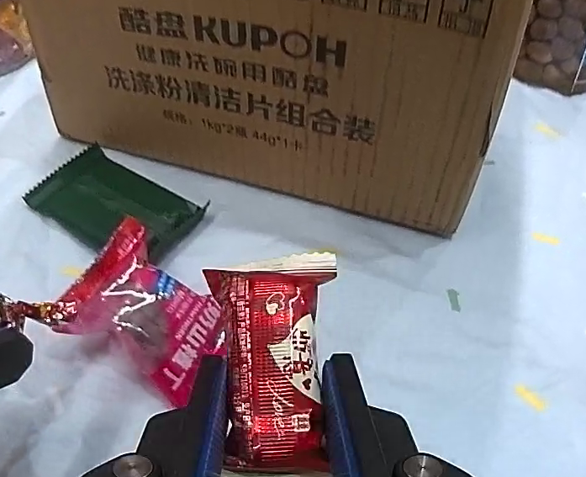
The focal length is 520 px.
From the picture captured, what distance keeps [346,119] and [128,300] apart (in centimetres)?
11.4

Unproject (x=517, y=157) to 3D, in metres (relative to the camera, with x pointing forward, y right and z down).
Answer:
(0.288, 0.135, -0.048)

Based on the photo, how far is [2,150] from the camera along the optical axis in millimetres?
284

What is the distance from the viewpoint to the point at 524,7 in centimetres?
15.2

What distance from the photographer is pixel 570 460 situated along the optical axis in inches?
6.77

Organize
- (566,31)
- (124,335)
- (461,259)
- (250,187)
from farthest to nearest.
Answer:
(566,31), (250,187), (461,259), (124,335)

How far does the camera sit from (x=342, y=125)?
0.702 ft

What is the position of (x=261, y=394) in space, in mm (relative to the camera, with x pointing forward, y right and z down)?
(109, -7, 34)

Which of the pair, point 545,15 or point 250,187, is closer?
point 250,187

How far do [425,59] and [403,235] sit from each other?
0.309ft

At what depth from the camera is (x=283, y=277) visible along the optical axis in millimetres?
125

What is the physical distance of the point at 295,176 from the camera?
247 mm

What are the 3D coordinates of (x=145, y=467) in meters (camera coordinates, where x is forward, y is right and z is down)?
(0.078, -0.024, 0.038)

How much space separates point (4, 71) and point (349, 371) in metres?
0.367

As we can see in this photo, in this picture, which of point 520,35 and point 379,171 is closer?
point 520,35

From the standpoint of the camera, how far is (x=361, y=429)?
9.1 cm

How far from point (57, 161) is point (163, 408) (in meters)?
0.166

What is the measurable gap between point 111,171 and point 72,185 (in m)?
0.022

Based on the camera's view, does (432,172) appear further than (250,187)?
No

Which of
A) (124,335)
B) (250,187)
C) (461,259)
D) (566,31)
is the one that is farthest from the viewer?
(566,31)

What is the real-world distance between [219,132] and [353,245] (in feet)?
0.272

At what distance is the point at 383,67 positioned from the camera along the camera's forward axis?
186mm

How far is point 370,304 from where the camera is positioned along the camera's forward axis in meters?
0.221
